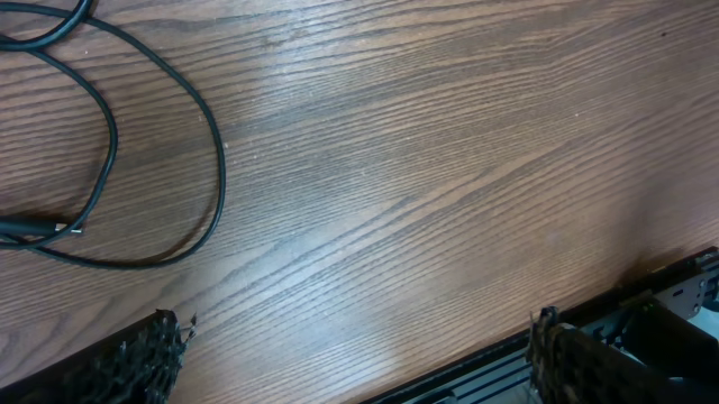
Q1. Tell me how far the end effector's fingertips are from the black rail near (x=455, y=372). (in cm) A rough figure will do. Tell me briefly.
A1. approx 34 cm

